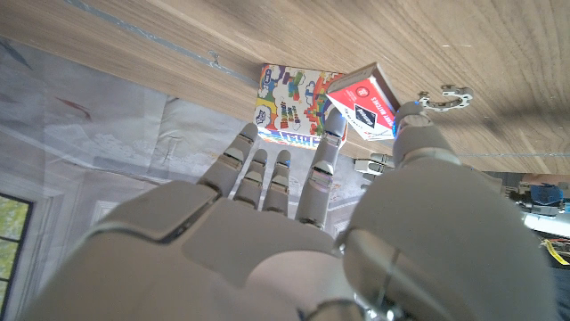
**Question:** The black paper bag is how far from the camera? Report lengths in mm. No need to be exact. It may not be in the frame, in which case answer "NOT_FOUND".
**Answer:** NOT_FOUND

**Question:** Which is farther away in this picture, the spot at (147, 20) or the spot at (60, 90)?
**Answer:** the spot at (60, 90)

**Question:** Along the viewing direction, how far away is the colourful patterned box? Report lengths in mm. No need to be exact. It may not be in the frame, in which case answer "NOT_FOUND".
**Answer:** 269 mm

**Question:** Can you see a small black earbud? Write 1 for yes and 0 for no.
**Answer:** 0

